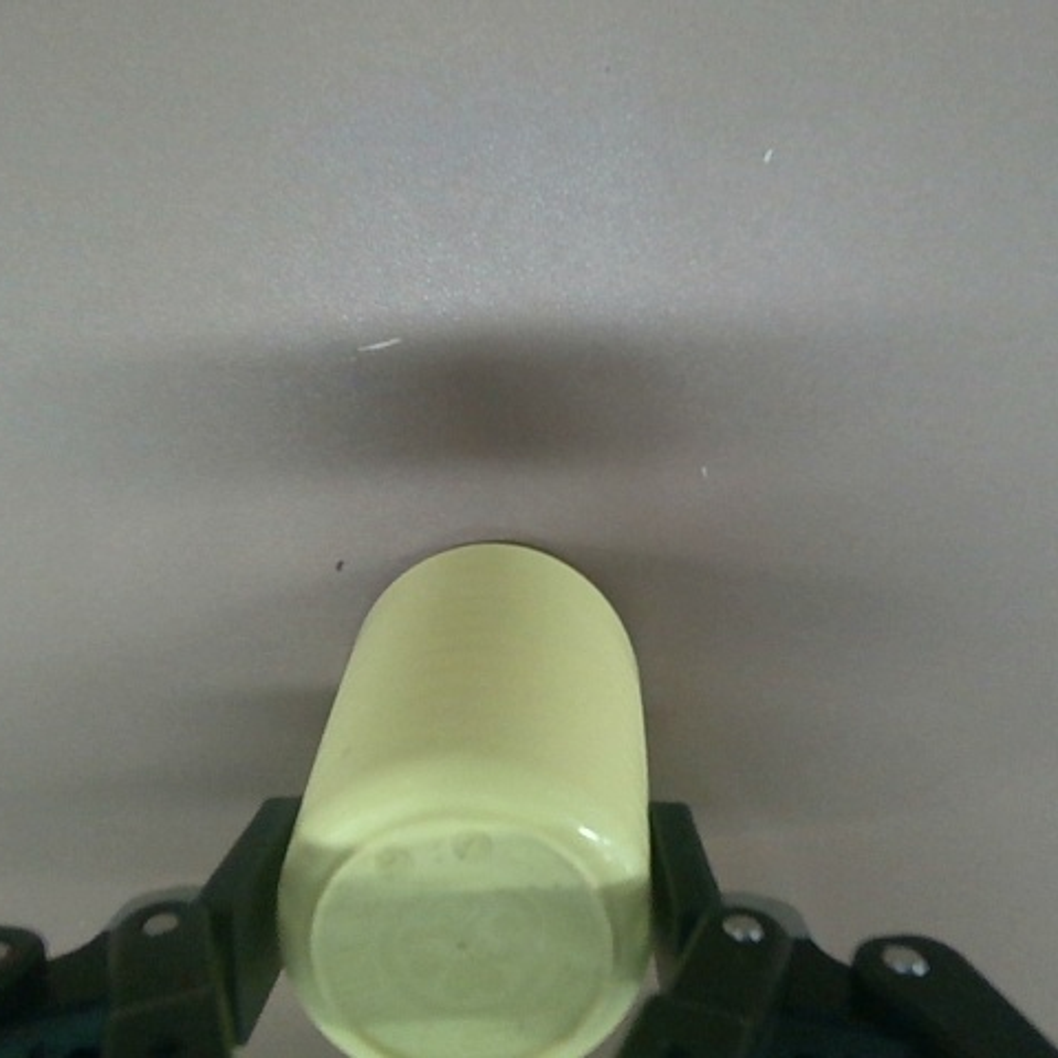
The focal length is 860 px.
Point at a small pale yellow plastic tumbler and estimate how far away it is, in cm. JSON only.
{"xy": [468, 891], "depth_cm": 11.9}
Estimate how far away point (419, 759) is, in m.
0.123
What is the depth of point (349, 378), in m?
0.192
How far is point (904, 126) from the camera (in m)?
0.181
